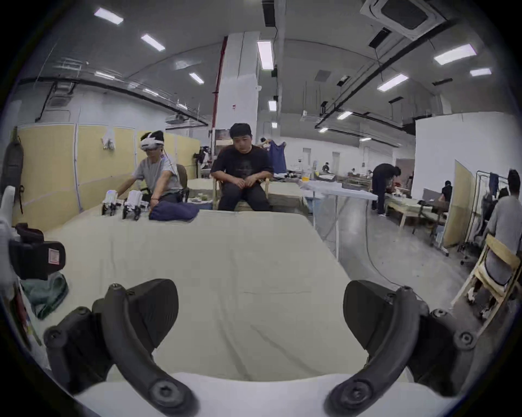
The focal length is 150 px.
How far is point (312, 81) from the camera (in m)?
5.382
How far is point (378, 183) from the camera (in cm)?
281.2
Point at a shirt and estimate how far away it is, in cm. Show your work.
Location: (238, 164)
Endpoints: (214, 161), (269, 162)
Size in pixels = sqrt((269 - 214)**2 + (162 - 161)**2) = 55 px
Actual size ~ 54.8 cm
Depth = focal length * actual size / size in pixels = 150 * 54.8 / 55 = 149.5 cm
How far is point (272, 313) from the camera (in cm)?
32.7
